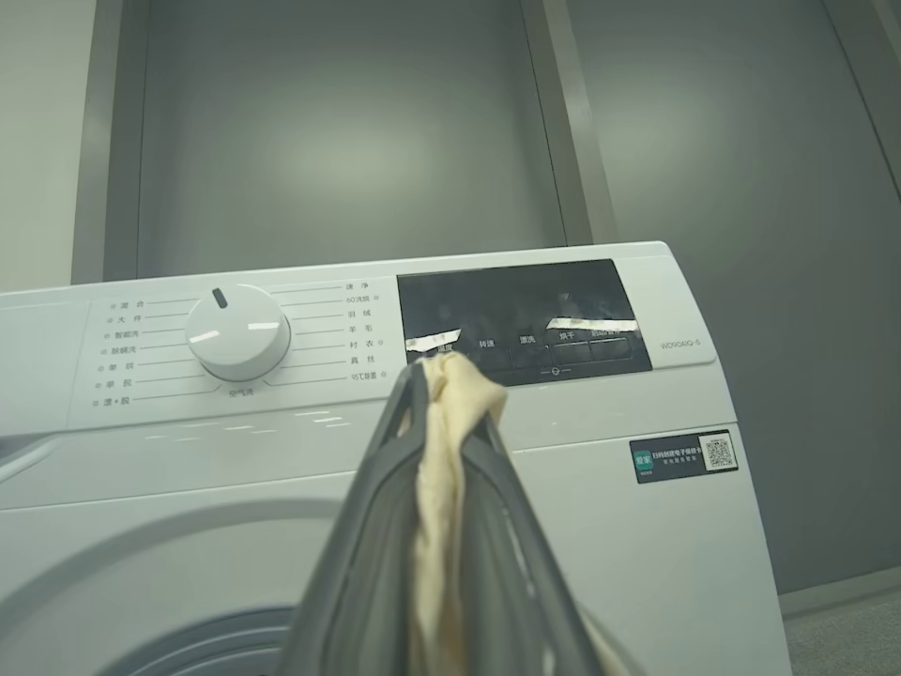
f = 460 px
### Compute the real length of the control panel. Answer in m.
0.135 meters

### Distance of the control panel from the lens (m)?
0.260 meters

### Can the hand, opened 0.05 meters, get around the control panel? Yes or no?
no

